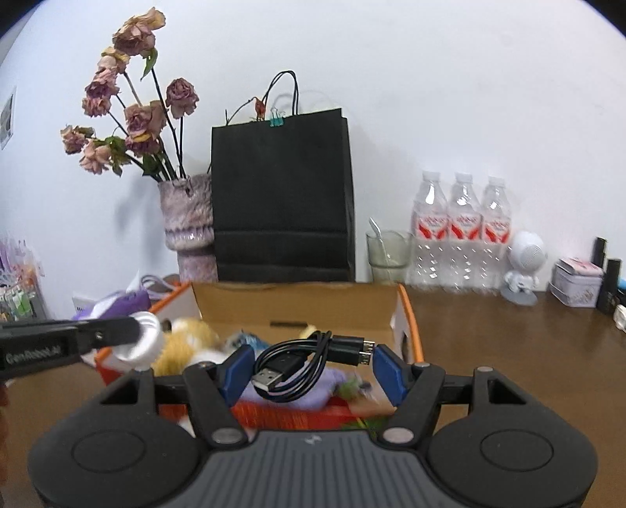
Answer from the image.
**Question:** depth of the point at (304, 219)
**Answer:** Around 47.1 centimetres.

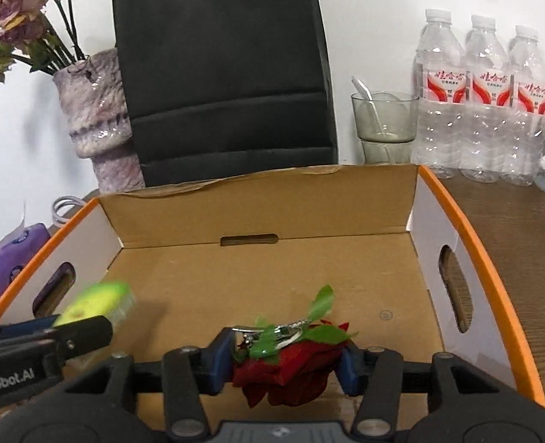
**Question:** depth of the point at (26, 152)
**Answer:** Around 61.7 centimetres.

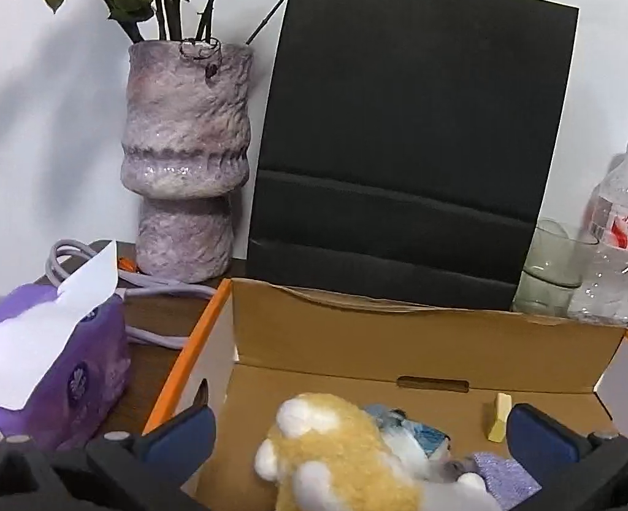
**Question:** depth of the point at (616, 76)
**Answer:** Around 41.0 centimetres.

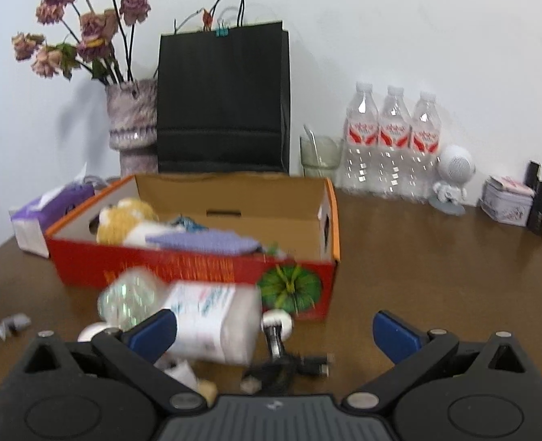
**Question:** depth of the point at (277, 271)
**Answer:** Around 25.1 centimetres.

